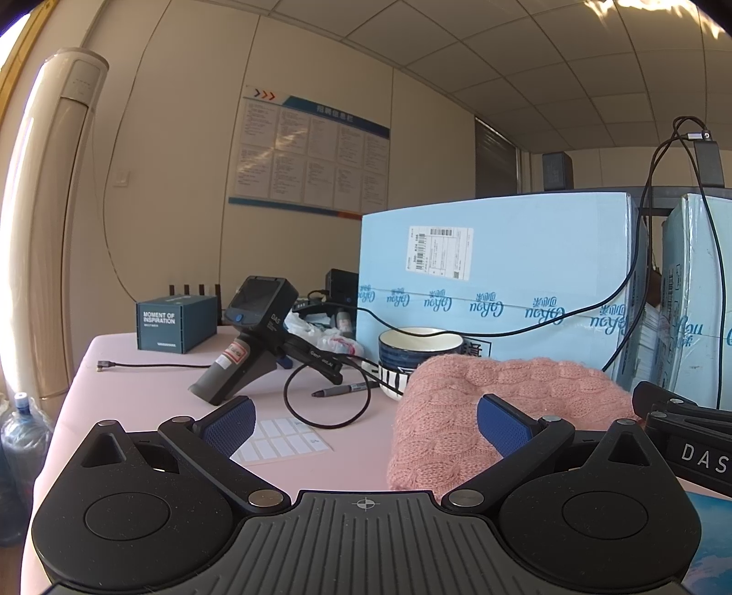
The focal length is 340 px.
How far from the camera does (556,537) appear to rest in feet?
0.139

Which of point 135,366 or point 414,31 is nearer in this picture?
point 135,366

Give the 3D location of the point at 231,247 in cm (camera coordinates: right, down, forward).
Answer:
(-76.8, -38.3, 179.8)

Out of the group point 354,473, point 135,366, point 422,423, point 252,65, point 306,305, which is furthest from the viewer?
point 252,65

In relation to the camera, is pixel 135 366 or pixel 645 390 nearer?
pixel 645 390

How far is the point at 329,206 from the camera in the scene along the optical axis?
7.115ft

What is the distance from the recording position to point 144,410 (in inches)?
13.10

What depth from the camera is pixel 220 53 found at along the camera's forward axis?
1.491 metres

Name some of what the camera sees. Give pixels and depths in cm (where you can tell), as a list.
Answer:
- marker pen (348, 389): 46.6 cm
- pink cable-knit sweater (450, 416)
- small dark box (176, 321): 57.7 cm
- sticker sheet (281, 440): 31.7 cm

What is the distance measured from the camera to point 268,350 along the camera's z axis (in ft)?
1.455

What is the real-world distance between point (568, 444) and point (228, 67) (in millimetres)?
2324

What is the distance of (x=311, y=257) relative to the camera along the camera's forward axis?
7.015ft

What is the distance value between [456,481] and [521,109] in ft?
11.976

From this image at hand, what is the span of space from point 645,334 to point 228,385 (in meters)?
0.596

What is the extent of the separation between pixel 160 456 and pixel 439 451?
183 millimetres

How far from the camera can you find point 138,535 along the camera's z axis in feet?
0.132

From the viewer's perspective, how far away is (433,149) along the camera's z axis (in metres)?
2.705

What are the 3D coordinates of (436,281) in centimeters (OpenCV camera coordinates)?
(10.4, -5.1, 50.9)
